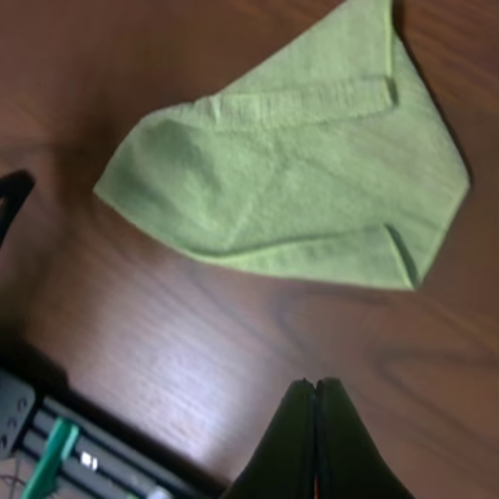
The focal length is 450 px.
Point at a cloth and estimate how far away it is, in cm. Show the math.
Position in the image: (293, 180)
Edge pixels: (187, 255), (438, 111)
Apparent size = √((438 − 187)² + (255 − 111)²) = 289 px
Actual size ≈ 24.4 cm
Distance from the camera = focal length × actual size / apparent size = 450 × 24.4 / 289 = 38.0 cm
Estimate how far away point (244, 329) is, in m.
0.392
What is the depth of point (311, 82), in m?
0.385
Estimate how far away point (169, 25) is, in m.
0.419
